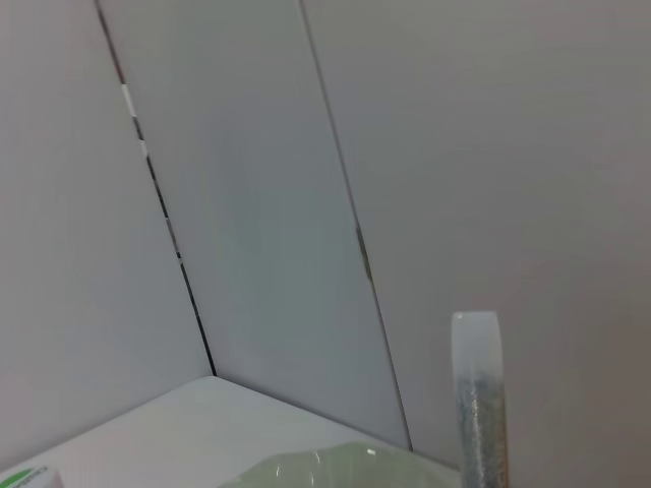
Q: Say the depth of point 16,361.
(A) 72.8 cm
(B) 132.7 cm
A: (A)
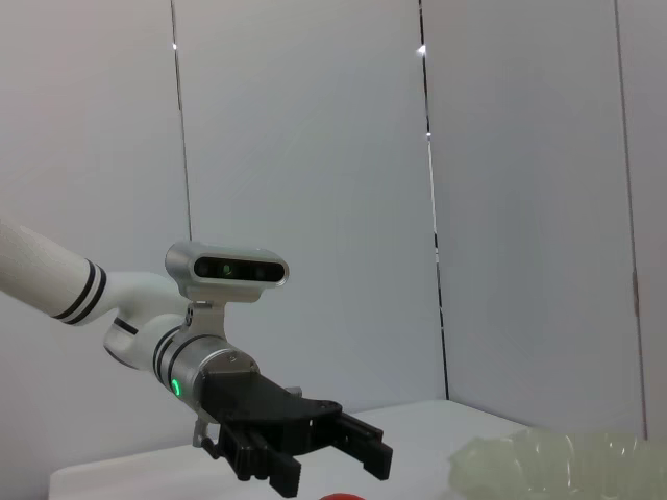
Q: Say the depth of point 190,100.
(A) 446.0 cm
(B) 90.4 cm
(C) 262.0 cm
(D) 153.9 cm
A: (B)
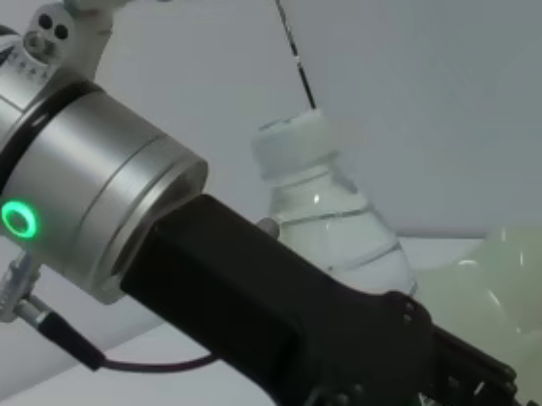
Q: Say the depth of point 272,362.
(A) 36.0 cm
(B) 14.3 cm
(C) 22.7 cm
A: (A)
